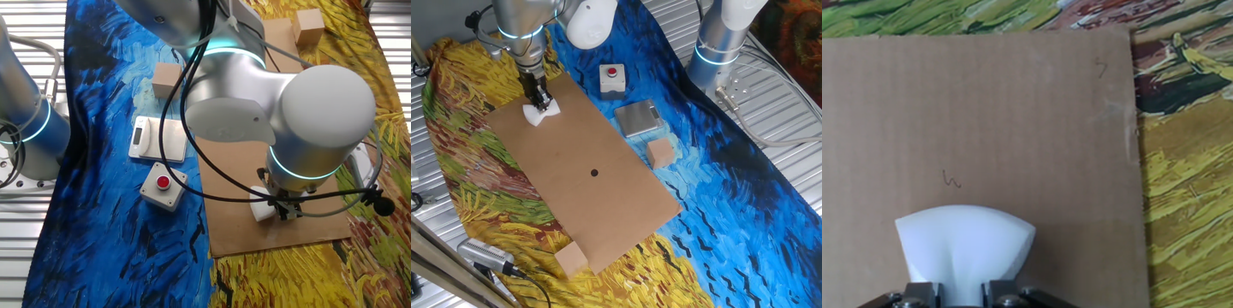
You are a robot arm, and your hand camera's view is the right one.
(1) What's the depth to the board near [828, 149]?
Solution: 275 mm
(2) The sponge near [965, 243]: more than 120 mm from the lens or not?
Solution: yes
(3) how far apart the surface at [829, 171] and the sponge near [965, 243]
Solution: 117 mm
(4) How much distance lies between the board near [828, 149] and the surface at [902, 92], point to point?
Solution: 51 mm
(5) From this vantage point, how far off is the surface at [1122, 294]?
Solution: 291 mm
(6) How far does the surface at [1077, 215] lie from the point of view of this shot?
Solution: 290 mm
